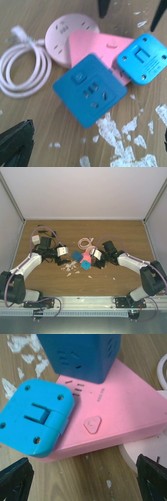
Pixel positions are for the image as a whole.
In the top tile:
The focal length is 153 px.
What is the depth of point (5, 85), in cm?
27.9
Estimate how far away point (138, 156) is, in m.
0.20
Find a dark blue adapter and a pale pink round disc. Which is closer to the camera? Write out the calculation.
Dark blue adapter: pixel (89, 90), depth ≈ 15.8 cm
Pale pink round disc: pixel (63, 33), depth ≈ 27.8 cm
Comparison: 15.8 < 27.8
Closer to the camera: dark blue adapter
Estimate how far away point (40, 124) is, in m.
0.24
